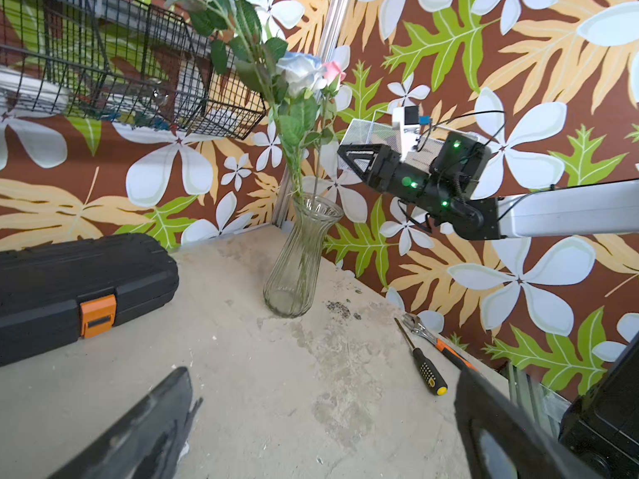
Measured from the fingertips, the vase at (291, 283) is 0.44 m away.
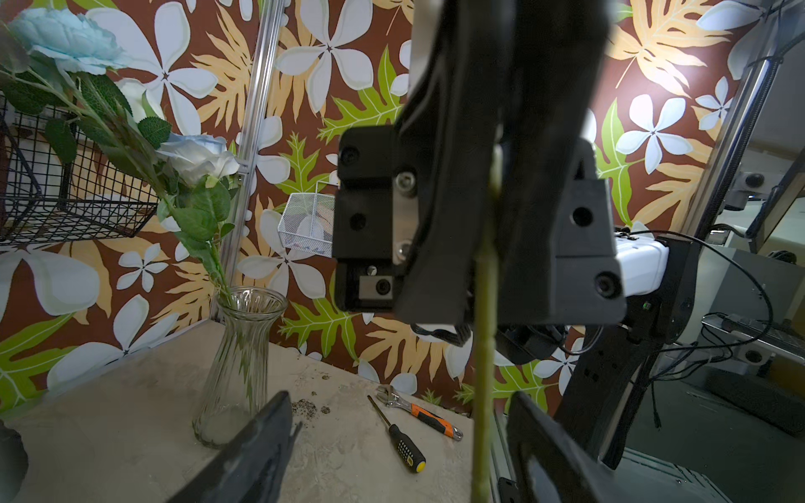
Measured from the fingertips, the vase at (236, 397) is 0.44 m away.
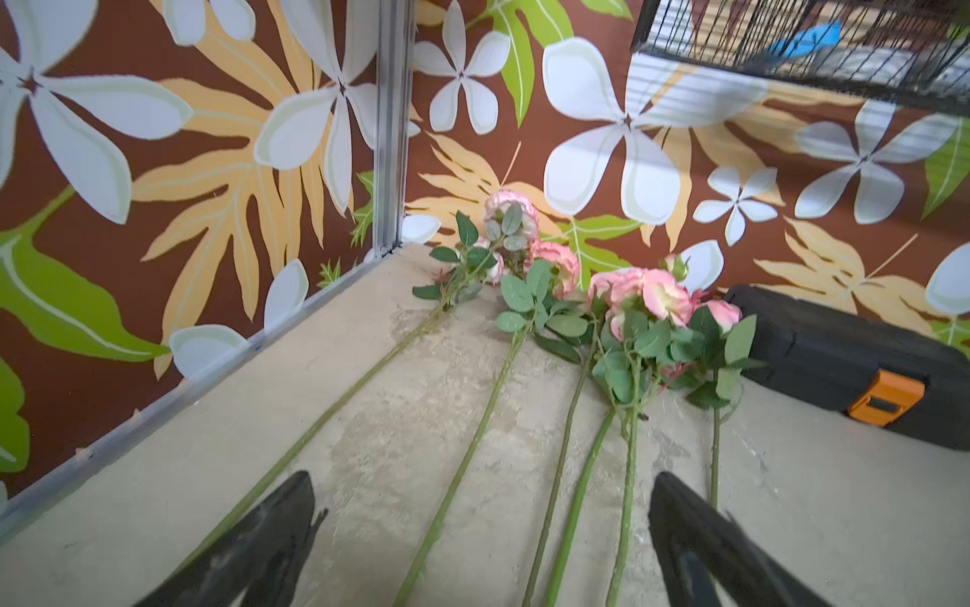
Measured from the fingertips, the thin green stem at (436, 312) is 0.29 m away.
